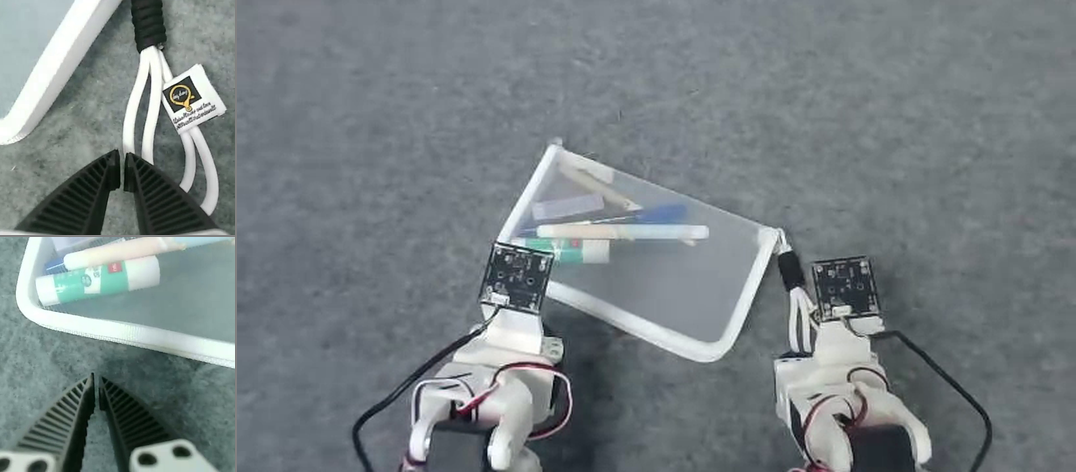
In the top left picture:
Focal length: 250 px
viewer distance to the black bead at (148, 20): 15.1 cm.
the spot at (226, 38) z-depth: 14.9 cm.
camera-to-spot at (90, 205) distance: 9.7 cm.
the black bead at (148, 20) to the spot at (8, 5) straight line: 9.0 cm.
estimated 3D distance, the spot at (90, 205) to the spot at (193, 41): 11.4 cm.
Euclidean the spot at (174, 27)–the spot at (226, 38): 3.3 cm.
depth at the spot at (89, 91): 17.2 cm.
